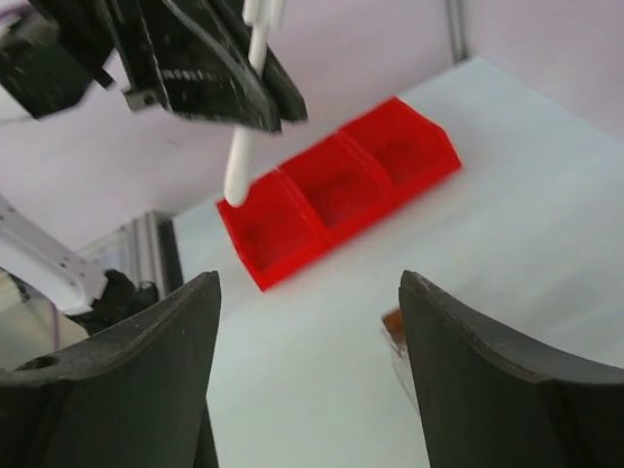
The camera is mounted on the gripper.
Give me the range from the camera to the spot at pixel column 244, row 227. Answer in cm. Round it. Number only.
75
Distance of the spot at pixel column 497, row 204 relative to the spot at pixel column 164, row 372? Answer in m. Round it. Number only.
0.63
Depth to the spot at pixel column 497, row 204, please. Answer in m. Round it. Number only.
0.64
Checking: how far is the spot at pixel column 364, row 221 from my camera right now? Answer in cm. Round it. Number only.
67
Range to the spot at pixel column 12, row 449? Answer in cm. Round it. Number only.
5
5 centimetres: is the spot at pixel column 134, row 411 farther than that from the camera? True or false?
True
